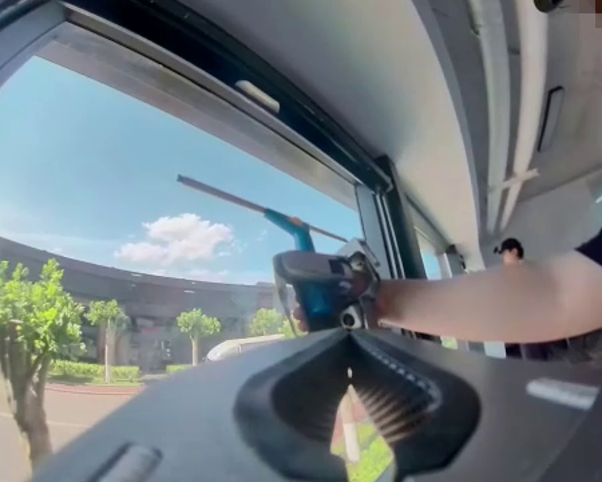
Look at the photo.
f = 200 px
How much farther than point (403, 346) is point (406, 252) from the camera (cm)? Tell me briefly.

Roughly 37.7 centimeters farther from the camera.

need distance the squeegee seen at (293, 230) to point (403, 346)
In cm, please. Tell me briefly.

Approximately 23.3 centimeters.

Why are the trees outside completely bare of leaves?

The trees outside aren't bare; they have green leaves.

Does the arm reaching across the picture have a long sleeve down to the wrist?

No, the forearm is bare.

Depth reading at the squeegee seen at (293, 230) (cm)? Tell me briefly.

Close to 29.6 centimeters.

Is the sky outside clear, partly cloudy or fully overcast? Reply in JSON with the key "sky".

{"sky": "partly cloudy"}

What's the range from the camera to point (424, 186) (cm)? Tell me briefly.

It's roughly 74.9 centimeters from the lens.

